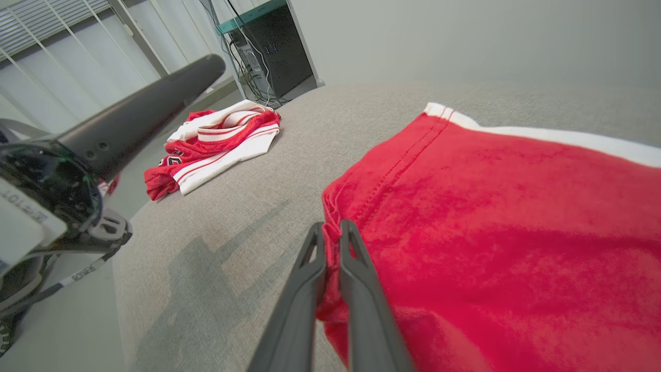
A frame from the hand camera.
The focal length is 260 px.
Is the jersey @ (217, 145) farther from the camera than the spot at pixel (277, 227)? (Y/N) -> Y.
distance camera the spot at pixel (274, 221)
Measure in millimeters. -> Roughly 228 millimeters.
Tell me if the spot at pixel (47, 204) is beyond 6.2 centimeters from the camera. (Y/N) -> Y.
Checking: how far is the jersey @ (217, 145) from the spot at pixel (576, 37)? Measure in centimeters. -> Roughly 60.7 centimeters.
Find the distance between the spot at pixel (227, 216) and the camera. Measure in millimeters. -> Roughly 266 millimeters.
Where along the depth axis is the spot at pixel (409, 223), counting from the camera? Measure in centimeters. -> Roughly 11.2 centimeters.
